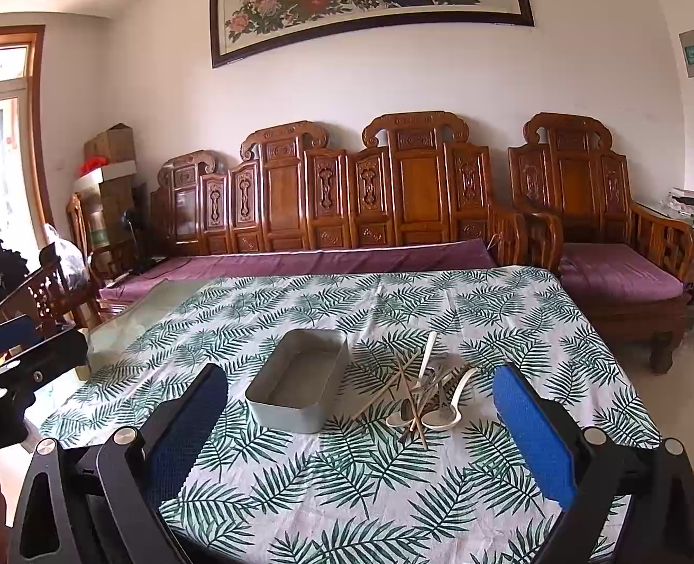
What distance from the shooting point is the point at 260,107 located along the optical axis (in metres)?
1.596

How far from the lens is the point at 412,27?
1.248 metres

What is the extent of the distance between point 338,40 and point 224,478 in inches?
71.72

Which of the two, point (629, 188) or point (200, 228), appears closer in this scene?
point (629, 188)

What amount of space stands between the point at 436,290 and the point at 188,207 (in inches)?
66.19

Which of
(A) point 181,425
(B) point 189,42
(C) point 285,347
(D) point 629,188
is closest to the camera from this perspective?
(A) point 181,425

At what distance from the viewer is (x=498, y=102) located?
1.299 meters

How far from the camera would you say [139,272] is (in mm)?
1682

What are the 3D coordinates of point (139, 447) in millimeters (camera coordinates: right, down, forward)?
(-56, 44, 66)

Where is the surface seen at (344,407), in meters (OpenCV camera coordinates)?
(-0.006, 0.197, 0.485)

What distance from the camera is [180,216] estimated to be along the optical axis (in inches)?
74.11

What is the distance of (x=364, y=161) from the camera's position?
60.26 inches

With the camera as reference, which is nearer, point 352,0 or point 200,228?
point 352,0

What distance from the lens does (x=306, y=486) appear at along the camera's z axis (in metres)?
0.353

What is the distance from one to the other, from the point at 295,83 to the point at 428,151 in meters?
0.804

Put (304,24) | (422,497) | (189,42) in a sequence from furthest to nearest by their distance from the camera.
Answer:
(189,42) → (304,24) → (422,497)

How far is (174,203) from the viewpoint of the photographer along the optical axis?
6.153ft

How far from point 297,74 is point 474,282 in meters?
1.426

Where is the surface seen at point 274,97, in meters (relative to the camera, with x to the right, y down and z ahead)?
(-0.410, -1.009, 1.558)

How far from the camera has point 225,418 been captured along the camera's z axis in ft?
1.566

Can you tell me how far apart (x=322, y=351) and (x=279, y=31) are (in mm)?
1721

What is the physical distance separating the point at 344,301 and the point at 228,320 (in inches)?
12.06

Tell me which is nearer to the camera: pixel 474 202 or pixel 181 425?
pixel 181 425
